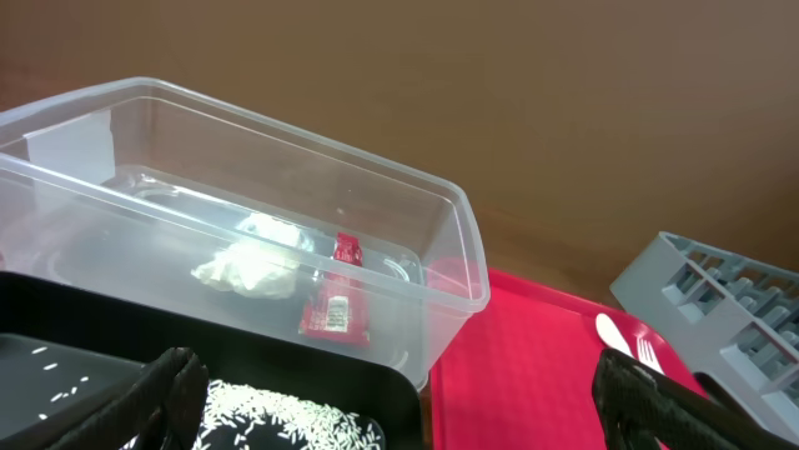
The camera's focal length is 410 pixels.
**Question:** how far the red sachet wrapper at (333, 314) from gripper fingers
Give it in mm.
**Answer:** 169 millimetres.

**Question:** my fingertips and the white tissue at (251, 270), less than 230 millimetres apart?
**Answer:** Yes.

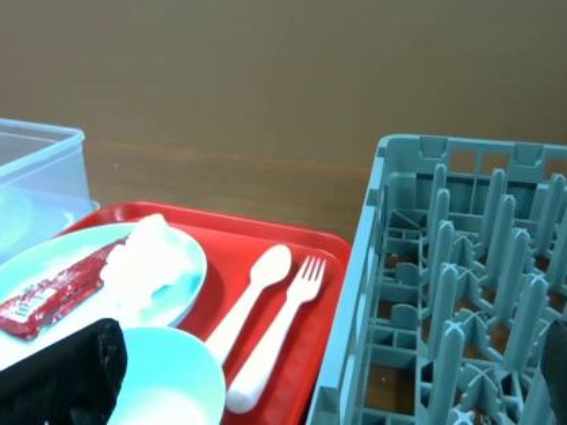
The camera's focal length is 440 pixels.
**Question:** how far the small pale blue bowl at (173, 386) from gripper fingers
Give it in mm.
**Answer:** 228 millimetres.

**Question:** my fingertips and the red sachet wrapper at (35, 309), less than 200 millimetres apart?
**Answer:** No.

